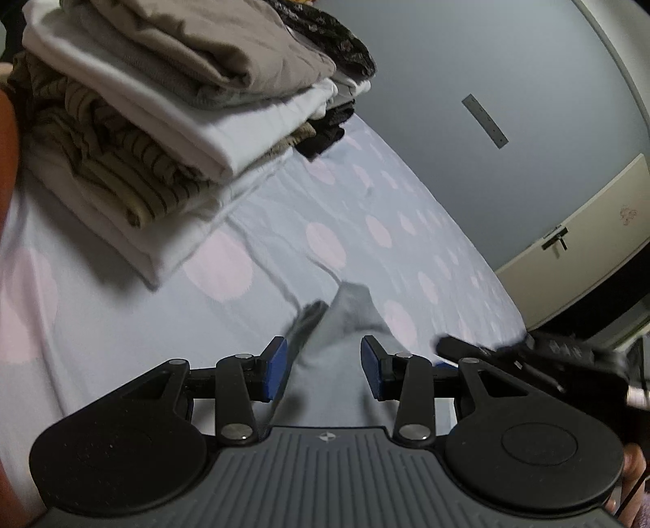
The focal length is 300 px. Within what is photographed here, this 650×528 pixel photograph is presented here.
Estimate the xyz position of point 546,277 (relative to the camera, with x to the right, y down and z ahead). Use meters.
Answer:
(1.708, 0.048, 1.888)

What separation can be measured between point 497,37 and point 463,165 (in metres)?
0.970

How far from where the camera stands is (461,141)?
1.692m

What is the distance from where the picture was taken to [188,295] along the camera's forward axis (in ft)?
0.694

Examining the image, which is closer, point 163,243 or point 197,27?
point 197,27

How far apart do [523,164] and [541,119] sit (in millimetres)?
365

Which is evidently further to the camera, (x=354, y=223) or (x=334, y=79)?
(x=354, y=223)

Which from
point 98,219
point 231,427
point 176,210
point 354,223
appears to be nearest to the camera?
point 231,427

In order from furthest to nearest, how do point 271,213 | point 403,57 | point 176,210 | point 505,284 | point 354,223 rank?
point 505,284, point 403,57, point 354,223, point 271,213, point 176,210

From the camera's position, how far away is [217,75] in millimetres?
116

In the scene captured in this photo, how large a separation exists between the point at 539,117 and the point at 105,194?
225.5 centimetres

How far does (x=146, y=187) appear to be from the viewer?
149 millimetres

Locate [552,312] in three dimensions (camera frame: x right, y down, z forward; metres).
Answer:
(1.956, 0.361, 2.054)

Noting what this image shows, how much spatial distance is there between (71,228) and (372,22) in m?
2.033

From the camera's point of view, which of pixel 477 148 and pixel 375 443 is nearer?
pixel 375 443

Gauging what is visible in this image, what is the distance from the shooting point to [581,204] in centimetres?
156.6

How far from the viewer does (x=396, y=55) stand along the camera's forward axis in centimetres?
150.0

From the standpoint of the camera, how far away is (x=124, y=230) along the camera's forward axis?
17.2cm

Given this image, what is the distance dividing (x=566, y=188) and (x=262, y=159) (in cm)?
223.1

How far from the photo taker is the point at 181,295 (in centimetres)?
20.7

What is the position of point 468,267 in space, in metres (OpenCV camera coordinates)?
(0.473, -0.013, 0.925)

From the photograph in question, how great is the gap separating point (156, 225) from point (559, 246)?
2410 mm

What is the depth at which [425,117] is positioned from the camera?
1677 mm
